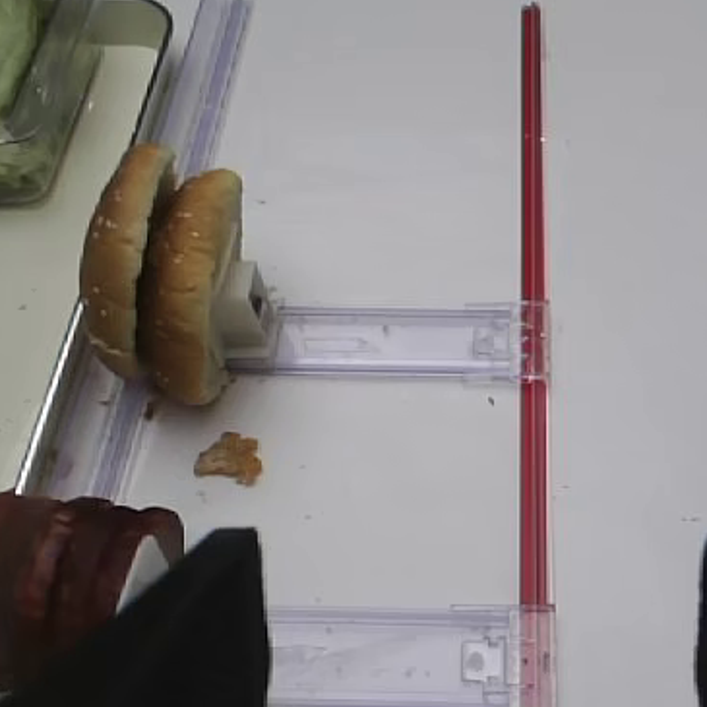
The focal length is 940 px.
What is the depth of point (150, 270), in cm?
33.2
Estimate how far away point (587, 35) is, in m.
0.516
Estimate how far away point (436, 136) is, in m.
0.473
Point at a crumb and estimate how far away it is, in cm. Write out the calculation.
Location: (231, 458)
Opposite edges: (203, 451), (261, 463)
Span in the image = √((261 - 203)² + (463 - 451)²) = 59 px
Physical span ≈ 2.4 cm
Depth = focal length · physical span / span in the image = 940 · 2.4 / 59 = 38.2 cm
